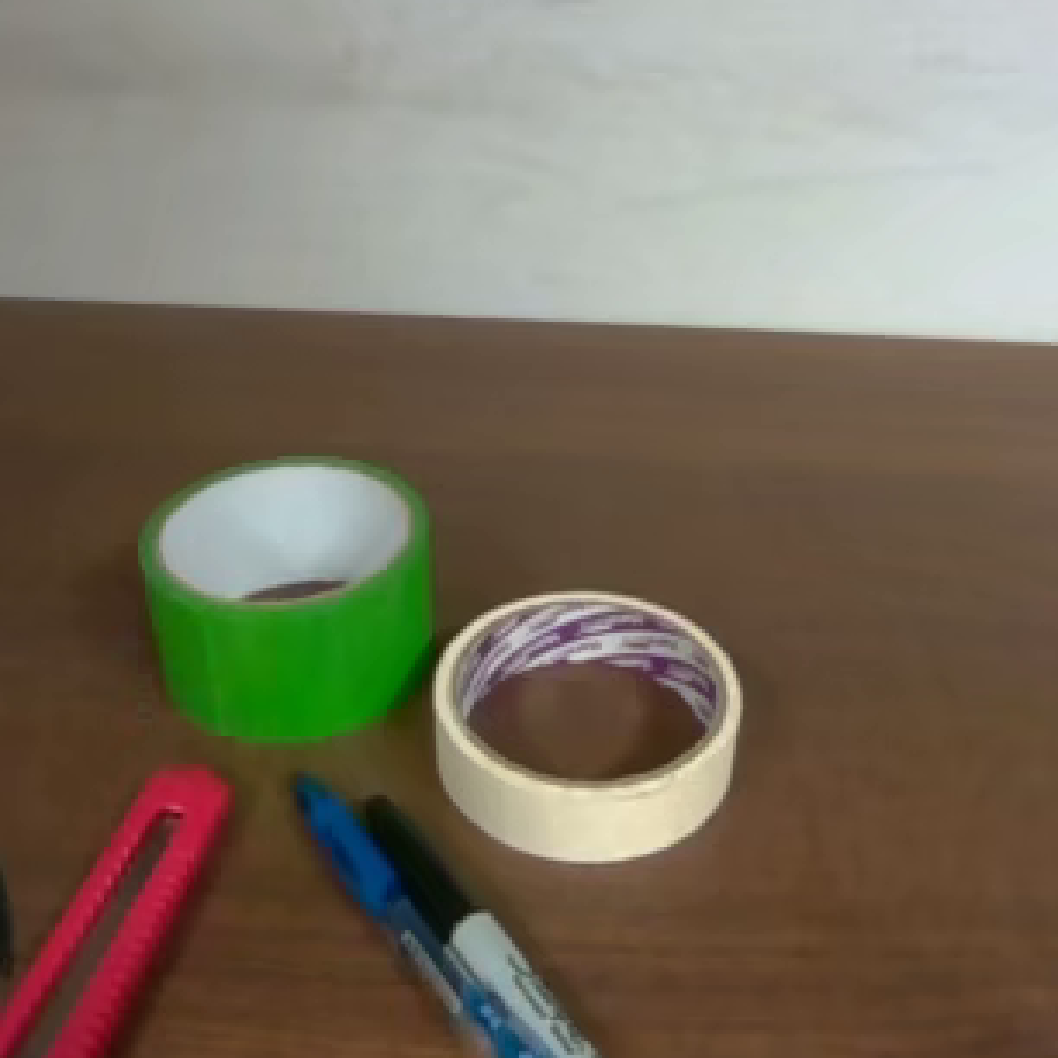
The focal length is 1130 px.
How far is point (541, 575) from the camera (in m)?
0.416
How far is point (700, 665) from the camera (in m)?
0.343
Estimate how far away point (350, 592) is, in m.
0.324
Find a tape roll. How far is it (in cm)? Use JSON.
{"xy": [288, 544], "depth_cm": 39.0}
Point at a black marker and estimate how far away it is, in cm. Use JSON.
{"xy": [478, 945], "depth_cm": 26.7}
